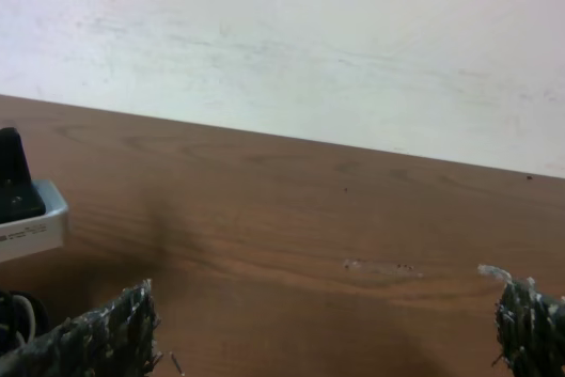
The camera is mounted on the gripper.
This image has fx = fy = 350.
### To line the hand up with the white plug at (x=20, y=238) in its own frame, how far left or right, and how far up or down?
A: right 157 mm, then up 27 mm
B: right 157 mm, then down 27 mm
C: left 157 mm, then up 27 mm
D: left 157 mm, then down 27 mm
D

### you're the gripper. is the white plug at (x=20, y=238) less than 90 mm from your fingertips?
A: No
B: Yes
A

